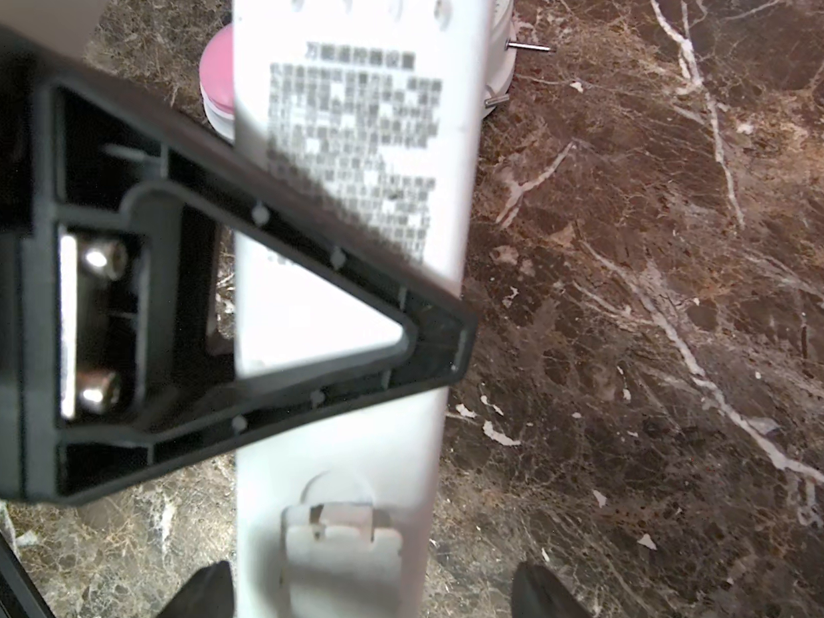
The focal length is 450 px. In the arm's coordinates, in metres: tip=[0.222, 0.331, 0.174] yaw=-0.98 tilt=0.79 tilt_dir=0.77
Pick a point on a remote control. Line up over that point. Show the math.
Remote control: pixel (358, 455)
Going straight down, the gripper lands at: (370, 583)
Gap right in the picture ≈ -0.001 m
Gap up in the picture ≈ 0.026 m
Picture right, in the arm's axes = (cos(yaw), sin(yaw)) = (cos(-0.98), sin(-0.98)) = (0.557, -0.830)
Picture up, in the arm's axes = (-sin(yaw), cos(yaw)) = (0.830, 0.557)
Move = gap right · picture right + gap up · picture up = -0.001 · (0.557, -0.830) + 0.026 · (0.830, 0.557) = (0.021, 0.015) m
Target = tip + move = (0.222, 0.331) + (0.021, 0.015) = (0.243, 0.346) m
Length of the move = √(0.021² + 0.015²) = 0.026 m
Lined up before the move (within 0.02 m)? 0.026 ≥ 0.02, so no
